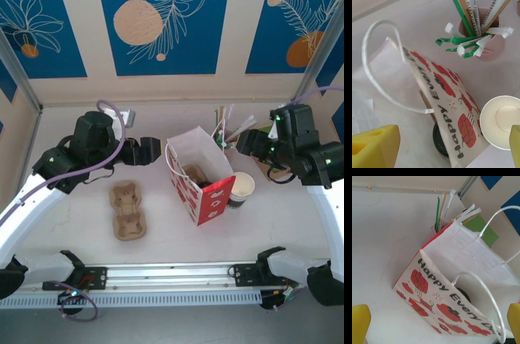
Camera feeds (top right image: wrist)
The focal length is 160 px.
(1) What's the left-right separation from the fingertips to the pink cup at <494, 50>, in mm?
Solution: 96 mm to the right
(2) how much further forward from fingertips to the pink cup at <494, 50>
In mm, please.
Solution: About 303 mm
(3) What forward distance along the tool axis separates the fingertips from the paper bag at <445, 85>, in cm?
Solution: About 17.2 cm
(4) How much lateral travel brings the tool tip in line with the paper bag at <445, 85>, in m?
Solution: 0.015 m to the left
